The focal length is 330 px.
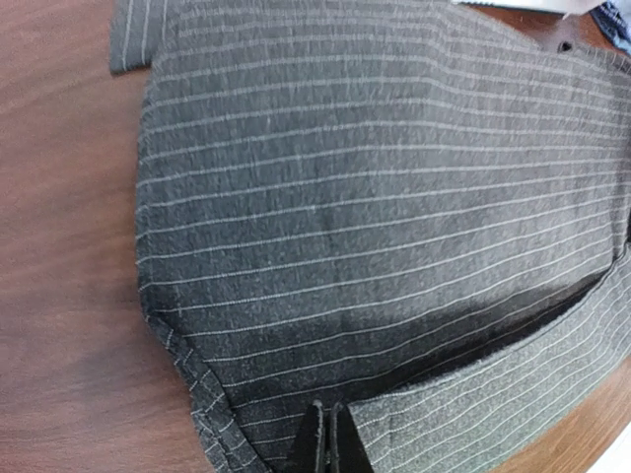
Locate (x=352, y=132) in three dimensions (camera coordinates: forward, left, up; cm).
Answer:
(14.5, -1.3, 5.2)

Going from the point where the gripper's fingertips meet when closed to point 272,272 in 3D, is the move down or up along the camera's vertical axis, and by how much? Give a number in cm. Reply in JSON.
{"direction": "up", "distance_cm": 4.2}

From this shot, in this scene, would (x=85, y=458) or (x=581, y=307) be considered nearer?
(x=85, y=458)

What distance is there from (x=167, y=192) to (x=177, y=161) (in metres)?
0.015

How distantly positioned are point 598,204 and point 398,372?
219 millimetres

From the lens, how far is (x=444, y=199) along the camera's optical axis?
0.158 metres

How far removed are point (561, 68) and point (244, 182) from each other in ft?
0.791

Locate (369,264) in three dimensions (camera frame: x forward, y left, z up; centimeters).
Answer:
(14.7, -2.0, -0.8)

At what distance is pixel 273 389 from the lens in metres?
0.136

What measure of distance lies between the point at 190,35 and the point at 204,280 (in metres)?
0.128

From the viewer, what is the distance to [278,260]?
139 mm

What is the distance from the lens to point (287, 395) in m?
0.137

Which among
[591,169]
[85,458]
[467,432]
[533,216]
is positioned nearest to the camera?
[85,458]

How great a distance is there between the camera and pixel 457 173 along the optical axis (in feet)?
0.529

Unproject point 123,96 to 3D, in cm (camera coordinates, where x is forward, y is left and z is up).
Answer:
(14.3, 10.7, 8.0)

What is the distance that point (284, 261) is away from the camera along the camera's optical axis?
0.140m

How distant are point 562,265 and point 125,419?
0.910 ft

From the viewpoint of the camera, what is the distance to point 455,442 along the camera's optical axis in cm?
15.2

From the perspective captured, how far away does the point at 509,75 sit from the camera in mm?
175

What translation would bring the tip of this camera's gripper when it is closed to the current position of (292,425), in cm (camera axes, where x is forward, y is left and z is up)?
(4.3, 1.5, -2.8)

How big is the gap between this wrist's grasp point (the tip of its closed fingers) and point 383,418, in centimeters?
6.6

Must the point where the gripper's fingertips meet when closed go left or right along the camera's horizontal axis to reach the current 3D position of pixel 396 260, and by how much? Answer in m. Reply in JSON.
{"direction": "right", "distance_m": 0.033}

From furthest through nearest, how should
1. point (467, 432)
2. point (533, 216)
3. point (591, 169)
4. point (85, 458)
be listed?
point (591, 169) → point (533, 216) → point (467, 432) → point (85, 458)

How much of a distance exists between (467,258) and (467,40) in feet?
0.458

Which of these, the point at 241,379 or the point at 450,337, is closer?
the point at 241,379

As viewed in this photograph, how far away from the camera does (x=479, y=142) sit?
0.168 m

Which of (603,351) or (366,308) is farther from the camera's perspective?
(603,351)
